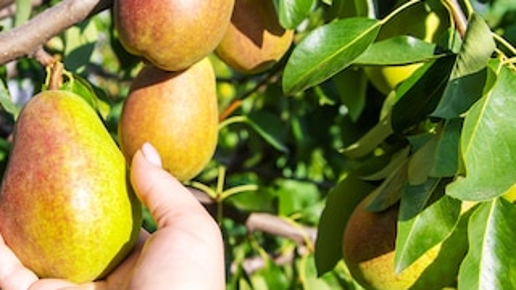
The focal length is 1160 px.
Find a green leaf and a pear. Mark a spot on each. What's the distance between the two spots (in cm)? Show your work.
Green leaf: at (495, 269), depth ≈ 51.9 cm
Pear: at (66, 192), depth ≈ 54.2 cm
Difference across the image ≈ 19.6 cm
Depth difference = 54.2 - 51.9 = 2.3 cm
Straight-line distance = √(difference across the image² + depth difference²) = √(19.6² + 2.3²) = 19.7 cm
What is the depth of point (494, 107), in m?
0.480
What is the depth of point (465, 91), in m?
0.501
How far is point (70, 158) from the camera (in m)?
0.552
